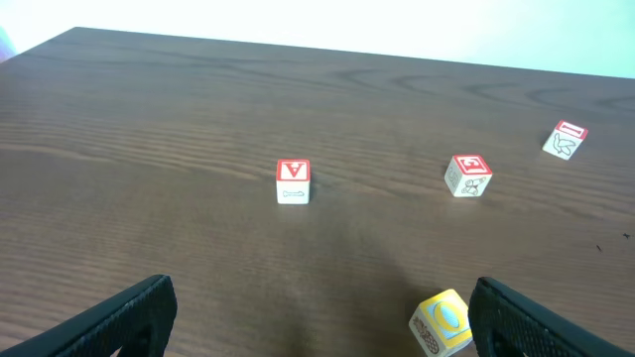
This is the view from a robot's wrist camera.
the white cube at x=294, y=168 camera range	29.9 cm
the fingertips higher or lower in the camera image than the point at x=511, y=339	higher
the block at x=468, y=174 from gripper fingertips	25.9 cm
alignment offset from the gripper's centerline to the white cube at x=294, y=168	2.4 cm to the left, then 5.0 cm down
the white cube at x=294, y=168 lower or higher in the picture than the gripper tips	higher
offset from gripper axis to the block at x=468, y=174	14.3 cm to the right, then 5.9 cm down
